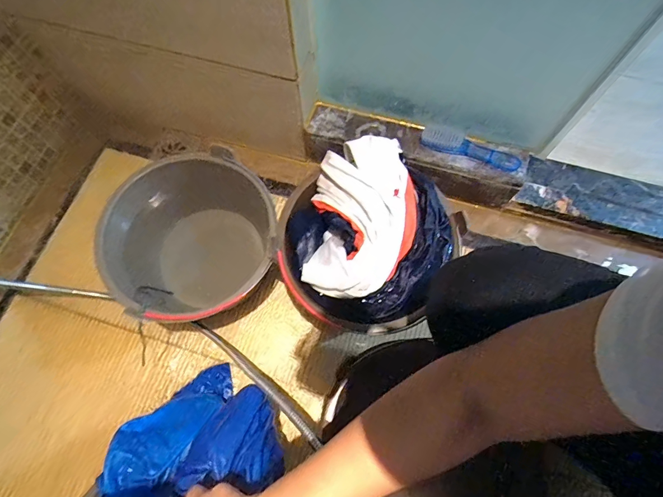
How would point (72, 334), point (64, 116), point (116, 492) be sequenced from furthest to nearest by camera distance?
point (64, 116), point (72, 334), point (116, 492)

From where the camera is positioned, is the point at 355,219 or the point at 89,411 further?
the point at 89,411

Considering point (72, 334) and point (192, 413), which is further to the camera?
point (72, 334)

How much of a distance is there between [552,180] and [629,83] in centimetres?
23.1

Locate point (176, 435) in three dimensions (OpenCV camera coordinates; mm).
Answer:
(-226, 271, 553)

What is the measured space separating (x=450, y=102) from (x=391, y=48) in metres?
0.15

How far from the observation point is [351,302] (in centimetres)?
55.0

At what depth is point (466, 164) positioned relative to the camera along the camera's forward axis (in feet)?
2.40

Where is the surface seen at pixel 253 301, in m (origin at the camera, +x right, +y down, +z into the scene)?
(-0.148, 0.101, 0.728)

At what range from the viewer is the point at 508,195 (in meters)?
0.75

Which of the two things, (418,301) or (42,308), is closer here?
(418,301)

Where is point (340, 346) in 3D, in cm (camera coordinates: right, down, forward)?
(1.7, 18.1, 70.1)

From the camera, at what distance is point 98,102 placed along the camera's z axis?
0.82 m

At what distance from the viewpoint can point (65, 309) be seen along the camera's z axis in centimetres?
73.7

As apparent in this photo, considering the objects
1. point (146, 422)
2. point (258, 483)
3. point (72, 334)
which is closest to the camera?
point (258, 483)

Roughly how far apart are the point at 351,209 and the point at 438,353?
0.751ft

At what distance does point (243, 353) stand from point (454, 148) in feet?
1.82

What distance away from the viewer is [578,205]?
75.8 centimetres

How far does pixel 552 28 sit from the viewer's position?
44.2 cm

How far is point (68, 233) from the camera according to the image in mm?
795

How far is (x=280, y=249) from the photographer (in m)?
0.57

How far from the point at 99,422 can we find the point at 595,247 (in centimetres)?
98.0

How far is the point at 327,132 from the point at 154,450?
611 mm
